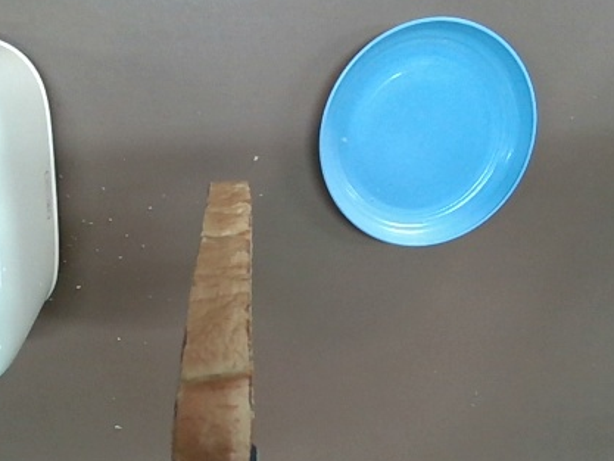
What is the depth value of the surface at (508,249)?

Depth: 60.1 centimetres.

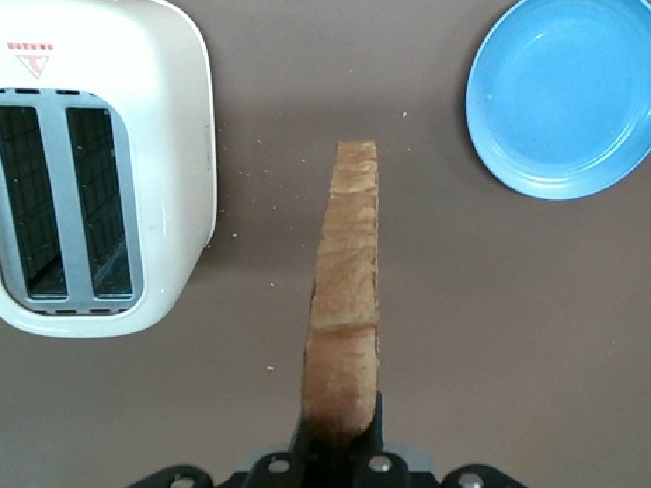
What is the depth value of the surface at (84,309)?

Depth: 38.2 centimetres.

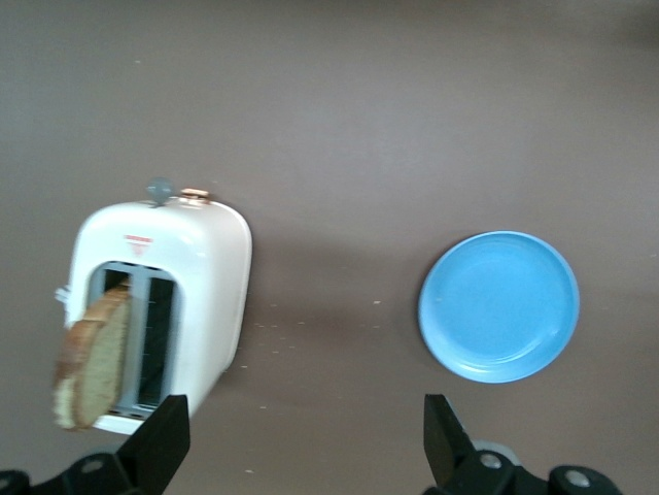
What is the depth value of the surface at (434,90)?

Depth: 48.5 centimetres.

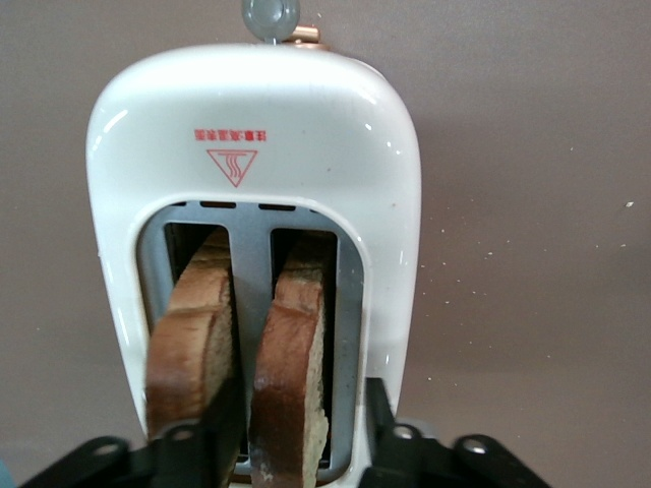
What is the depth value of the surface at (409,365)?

Depth: 36.2 centimetres.

